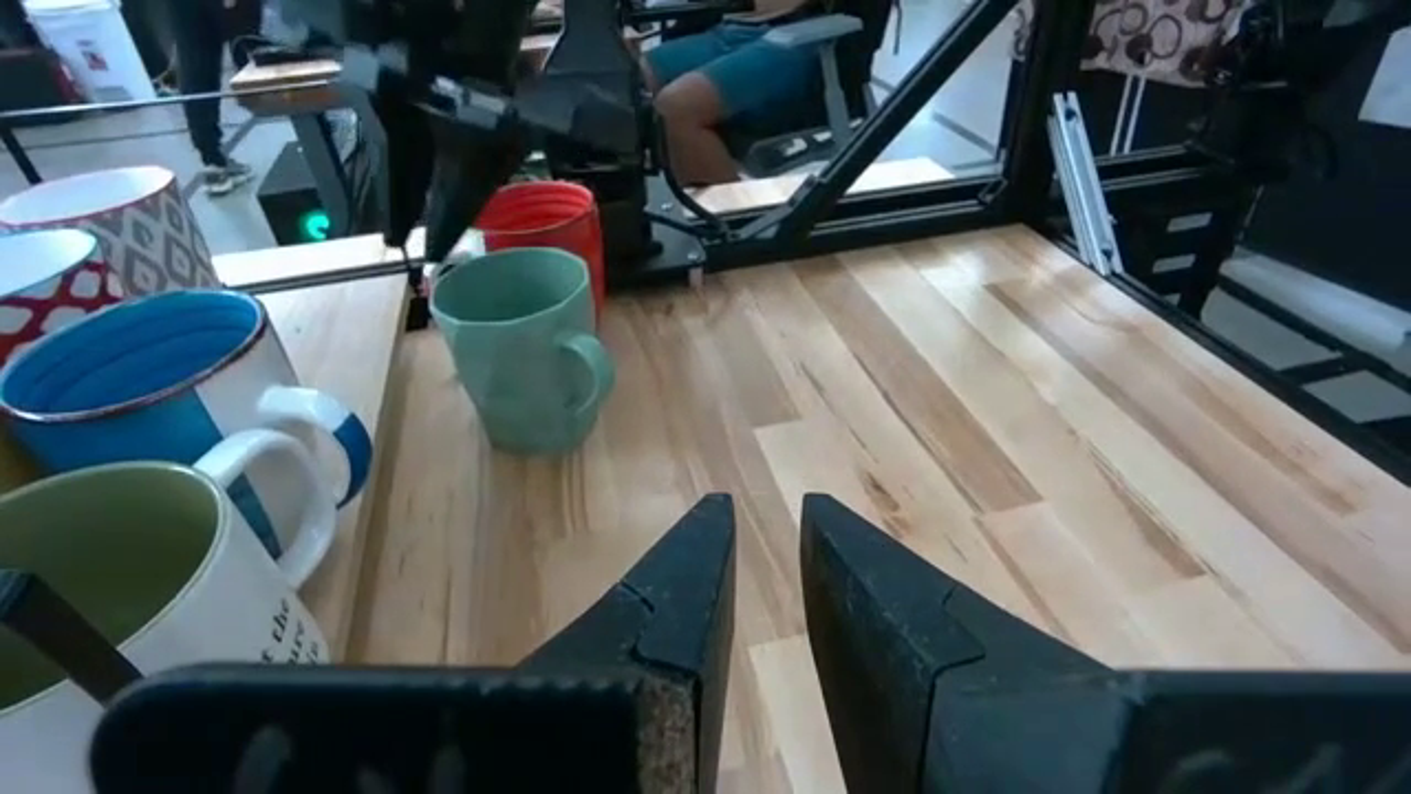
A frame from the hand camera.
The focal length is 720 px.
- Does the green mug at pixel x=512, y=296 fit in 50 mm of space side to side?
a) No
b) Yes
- a) No
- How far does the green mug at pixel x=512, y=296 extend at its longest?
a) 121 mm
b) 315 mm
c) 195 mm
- a) 121 mm
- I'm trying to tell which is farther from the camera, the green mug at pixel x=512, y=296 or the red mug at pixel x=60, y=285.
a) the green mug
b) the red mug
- a) the green mug
